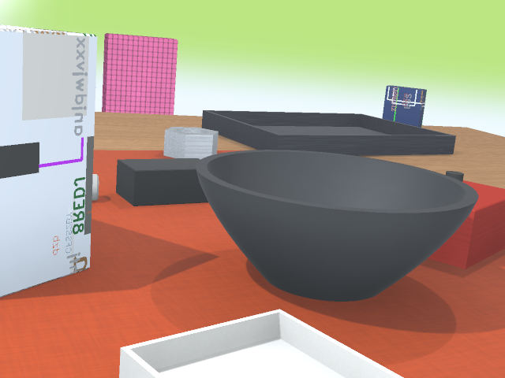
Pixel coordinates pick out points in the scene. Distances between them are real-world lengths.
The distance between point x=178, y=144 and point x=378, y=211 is 12.4 inches.
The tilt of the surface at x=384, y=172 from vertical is 19 degrees.
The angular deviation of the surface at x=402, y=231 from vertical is 27 degrees.
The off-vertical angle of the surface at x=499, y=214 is 0 degrees.
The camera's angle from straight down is 77 degrees.
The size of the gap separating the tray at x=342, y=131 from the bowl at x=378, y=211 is 9.2 inches.
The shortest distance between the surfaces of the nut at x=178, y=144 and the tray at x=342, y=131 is 2.1 inches.
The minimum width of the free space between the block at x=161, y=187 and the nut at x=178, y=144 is 3.8 inches.
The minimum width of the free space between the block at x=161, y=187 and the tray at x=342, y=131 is 6.1 inches.
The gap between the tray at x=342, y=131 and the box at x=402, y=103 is 0.3 inches.
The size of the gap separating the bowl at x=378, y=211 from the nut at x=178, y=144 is 7.8 inches.
